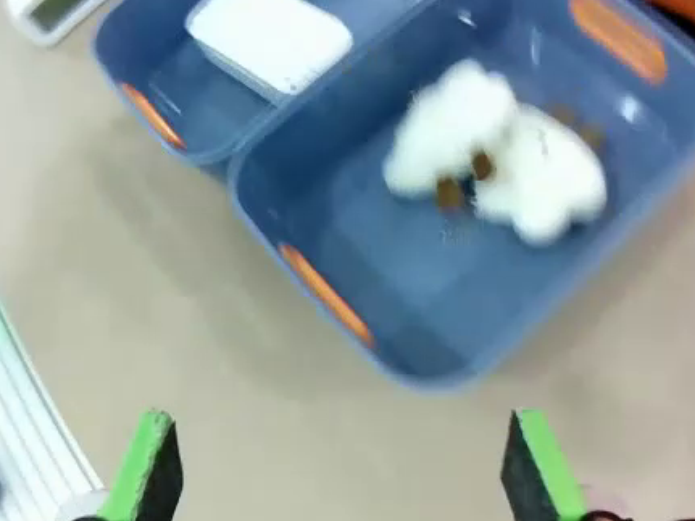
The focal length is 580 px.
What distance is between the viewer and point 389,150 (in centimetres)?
43.0

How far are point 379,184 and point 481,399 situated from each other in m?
0.168

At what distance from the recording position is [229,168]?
352 mm

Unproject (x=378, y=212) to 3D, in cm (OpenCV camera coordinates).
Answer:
(2.2, -3.5, 41.9)

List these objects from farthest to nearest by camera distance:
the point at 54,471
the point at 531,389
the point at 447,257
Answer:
the point at 54,471 → the point at 447,257 → the point at 531,389

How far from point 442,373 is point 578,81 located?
0.241 metres

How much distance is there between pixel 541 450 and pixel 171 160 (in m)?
0.435

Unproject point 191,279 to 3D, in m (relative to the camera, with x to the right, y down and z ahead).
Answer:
(-0.122, 0.015, 0.447)

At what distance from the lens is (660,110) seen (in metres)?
0.369

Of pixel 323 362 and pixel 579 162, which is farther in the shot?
pixel 323 362

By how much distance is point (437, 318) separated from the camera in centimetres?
38.5

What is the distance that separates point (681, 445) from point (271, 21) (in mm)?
422

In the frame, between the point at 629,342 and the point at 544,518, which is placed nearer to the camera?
the point at 544,518

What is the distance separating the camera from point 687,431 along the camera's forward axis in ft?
1.094

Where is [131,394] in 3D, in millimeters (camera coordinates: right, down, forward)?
(-169, 105, 431)

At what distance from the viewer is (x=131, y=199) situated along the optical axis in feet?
1.586

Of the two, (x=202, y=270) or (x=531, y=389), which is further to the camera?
(x=202, y=270)

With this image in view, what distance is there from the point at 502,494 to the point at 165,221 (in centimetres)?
33.3

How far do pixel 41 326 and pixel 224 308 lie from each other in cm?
18.5

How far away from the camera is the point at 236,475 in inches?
15.54

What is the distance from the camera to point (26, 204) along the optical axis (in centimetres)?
51.4

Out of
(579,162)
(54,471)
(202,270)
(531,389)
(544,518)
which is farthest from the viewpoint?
(54,471)

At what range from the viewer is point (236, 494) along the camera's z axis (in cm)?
39.1
